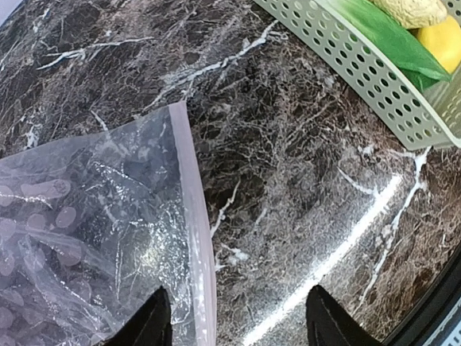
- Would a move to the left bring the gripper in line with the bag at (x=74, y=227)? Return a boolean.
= True
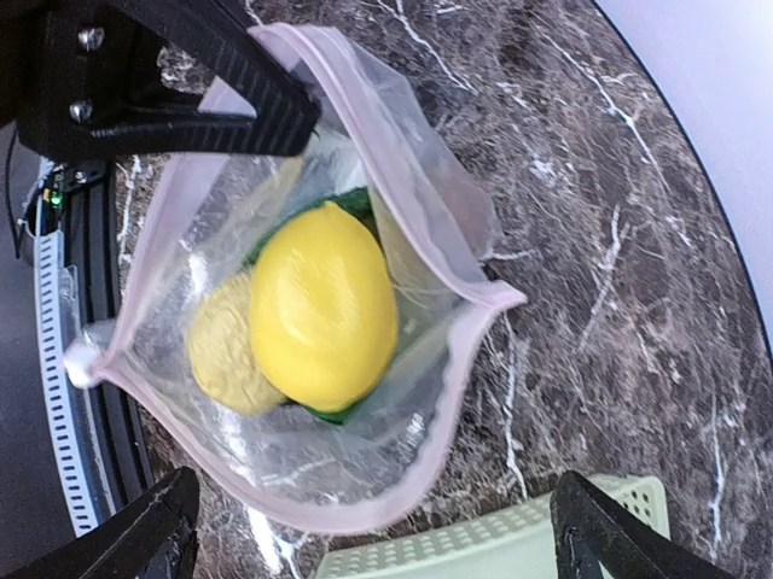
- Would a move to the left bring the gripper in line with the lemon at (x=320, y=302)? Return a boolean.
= True
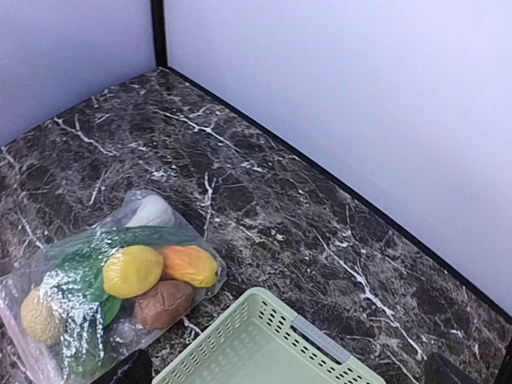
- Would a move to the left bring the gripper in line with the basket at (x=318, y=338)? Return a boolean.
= False
